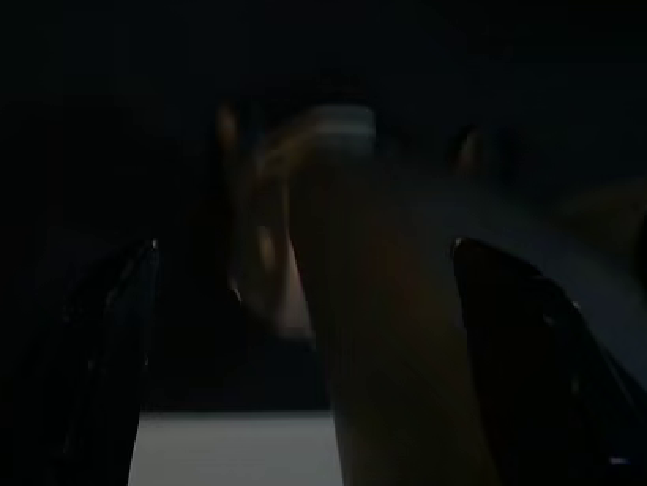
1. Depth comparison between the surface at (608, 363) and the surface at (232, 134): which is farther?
the surface at (232, 134)
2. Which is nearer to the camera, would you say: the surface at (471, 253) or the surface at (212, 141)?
the surface at (471, 253)
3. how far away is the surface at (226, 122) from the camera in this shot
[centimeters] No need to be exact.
62 cm
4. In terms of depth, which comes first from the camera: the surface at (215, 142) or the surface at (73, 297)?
the surface at (73, 297)
